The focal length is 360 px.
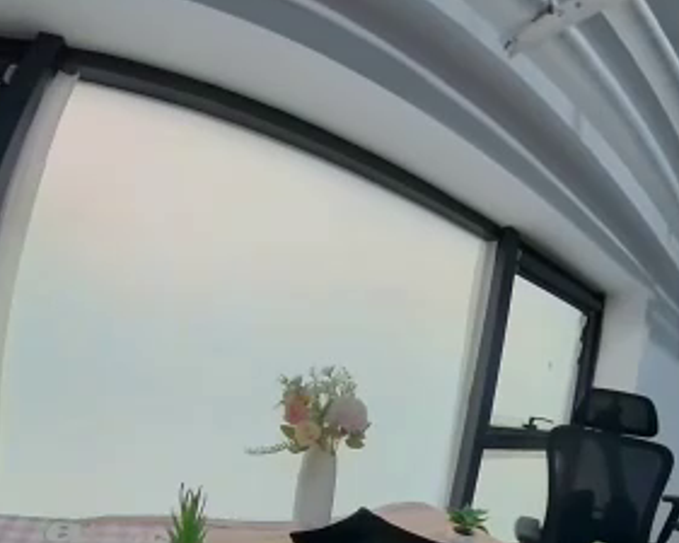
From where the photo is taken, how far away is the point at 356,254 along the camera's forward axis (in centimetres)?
125.9

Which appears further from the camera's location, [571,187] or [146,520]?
[571,187]

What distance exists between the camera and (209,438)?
96.8 centimetres

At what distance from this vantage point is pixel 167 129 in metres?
1.074

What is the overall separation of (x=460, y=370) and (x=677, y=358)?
1988 millimetres

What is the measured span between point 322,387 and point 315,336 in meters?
0.524

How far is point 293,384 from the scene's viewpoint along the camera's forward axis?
1.991ft

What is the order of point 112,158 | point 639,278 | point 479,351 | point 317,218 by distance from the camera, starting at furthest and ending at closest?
1. point 639,278
2. point 479,351
3. point 317,218
4. point 112,158

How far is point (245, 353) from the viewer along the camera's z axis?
1058 millimetres

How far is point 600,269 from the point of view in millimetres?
1526

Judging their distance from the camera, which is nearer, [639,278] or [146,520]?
[146,520]

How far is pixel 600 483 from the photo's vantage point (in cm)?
99.3

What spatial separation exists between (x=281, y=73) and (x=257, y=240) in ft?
1.507

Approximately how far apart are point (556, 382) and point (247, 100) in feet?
5.972

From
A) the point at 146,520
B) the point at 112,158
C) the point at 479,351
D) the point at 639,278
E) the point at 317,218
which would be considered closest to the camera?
the point at 146,520

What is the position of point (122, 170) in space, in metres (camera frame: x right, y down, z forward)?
(-0.593, -0.303, 1.006)

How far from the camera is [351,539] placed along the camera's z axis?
0.557 metres

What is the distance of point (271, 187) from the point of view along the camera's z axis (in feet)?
3.857

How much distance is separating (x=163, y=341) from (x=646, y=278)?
7.249 feet

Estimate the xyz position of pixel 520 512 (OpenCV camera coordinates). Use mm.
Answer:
(895, 1168, 1386)

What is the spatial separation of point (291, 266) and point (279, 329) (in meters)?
0.195

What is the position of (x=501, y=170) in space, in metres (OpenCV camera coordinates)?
(0.496, -0.345, 1.132)

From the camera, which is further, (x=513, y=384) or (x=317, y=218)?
(x=513, y=384)
